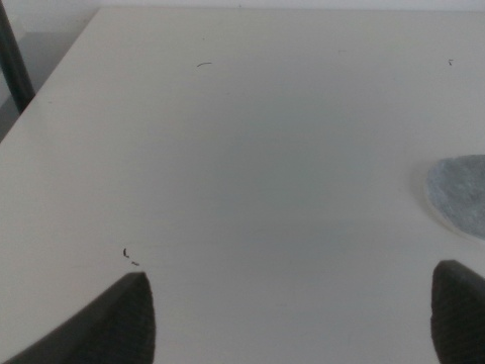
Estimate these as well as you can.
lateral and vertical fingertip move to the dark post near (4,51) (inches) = 9.1 left, then 1.2 up
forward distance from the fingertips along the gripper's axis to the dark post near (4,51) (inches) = 11.6
